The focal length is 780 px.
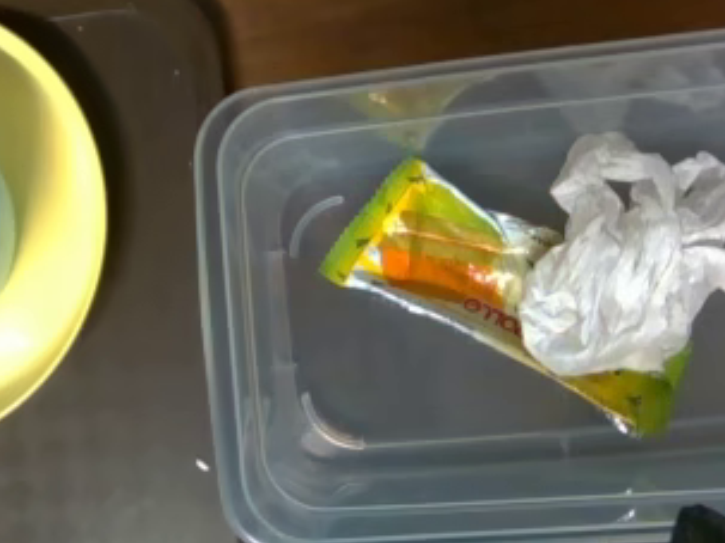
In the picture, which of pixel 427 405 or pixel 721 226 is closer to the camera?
pixel 721 226

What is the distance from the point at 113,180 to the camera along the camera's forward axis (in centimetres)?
31.6

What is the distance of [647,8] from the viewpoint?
1.058ft

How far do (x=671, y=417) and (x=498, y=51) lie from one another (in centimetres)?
15.7

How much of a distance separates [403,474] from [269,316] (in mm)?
80

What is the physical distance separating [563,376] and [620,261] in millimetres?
46

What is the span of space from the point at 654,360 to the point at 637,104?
90 mm

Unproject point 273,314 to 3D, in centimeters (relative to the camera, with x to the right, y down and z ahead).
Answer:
(-3.6, 1.7, 30.6)

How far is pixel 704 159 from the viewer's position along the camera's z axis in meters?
0.295

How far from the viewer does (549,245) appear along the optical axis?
0.966 ft

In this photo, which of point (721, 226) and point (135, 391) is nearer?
point (721, 226)

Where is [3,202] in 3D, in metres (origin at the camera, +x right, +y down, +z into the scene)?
(-0.142, -0.028, 0.292)

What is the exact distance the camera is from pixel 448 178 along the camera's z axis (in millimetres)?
306

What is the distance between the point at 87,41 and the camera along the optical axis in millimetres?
320

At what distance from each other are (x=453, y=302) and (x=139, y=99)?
0.154 meters

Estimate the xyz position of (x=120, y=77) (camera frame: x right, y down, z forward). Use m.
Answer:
(-0.102, -0.082, 0.319)

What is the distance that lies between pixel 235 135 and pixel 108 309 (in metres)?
0.128

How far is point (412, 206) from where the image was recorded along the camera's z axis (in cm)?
28.9

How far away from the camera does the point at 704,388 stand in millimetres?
310

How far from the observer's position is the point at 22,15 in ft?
1.049

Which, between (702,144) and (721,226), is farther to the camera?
(702,144)
